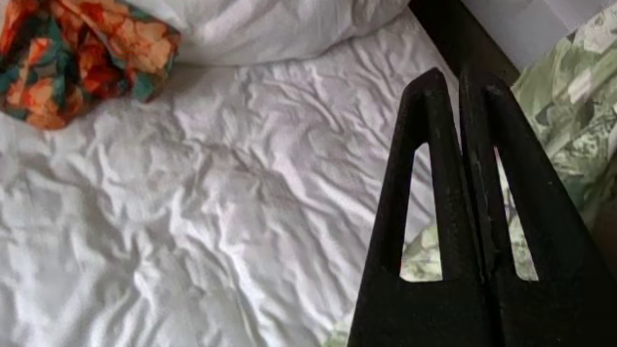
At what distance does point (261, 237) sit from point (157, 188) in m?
0.156

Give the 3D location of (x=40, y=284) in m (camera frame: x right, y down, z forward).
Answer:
(-0.298, 0.123, 0.765)

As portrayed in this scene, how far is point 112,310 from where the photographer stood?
767 millimetres

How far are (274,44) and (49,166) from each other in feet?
1.350

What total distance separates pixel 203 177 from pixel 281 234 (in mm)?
141

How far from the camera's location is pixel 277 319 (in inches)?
31.93

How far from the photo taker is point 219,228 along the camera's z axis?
2.881 feet

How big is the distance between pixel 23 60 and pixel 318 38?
0.476 metres

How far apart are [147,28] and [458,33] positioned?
142.8 cm

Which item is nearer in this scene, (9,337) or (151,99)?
(9,337)

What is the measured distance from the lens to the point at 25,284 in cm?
76.1

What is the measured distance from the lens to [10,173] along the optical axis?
33.61 inches

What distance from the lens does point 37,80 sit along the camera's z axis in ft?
2.930

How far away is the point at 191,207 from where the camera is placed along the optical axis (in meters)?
0.892

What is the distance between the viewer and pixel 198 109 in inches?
40.04

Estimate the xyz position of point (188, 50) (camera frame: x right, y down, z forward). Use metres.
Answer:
(-0.191, -0.201, 1.037)

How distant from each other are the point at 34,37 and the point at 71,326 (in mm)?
399

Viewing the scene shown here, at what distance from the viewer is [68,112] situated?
0.918 m

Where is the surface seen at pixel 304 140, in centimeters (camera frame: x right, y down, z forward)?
(-0.5, -5.6, 102.7)
